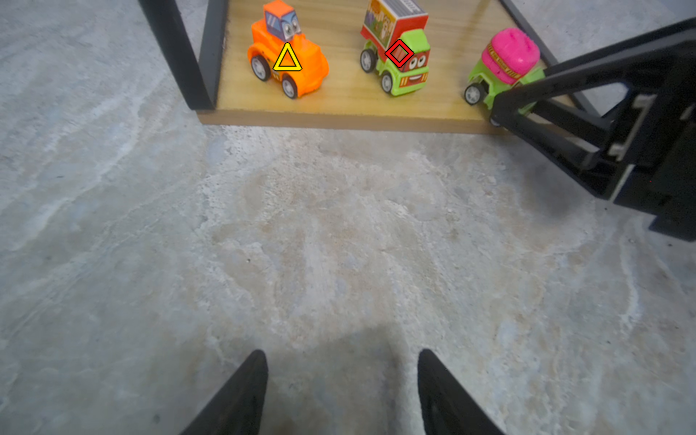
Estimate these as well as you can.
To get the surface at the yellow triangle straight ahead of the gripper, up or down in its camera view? Up
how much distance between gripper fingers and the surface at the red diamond About 0.161 m
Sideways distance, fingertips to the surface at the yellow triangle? 0.029 m left
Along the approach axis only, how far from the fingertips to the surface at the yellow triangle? About 0.099 m
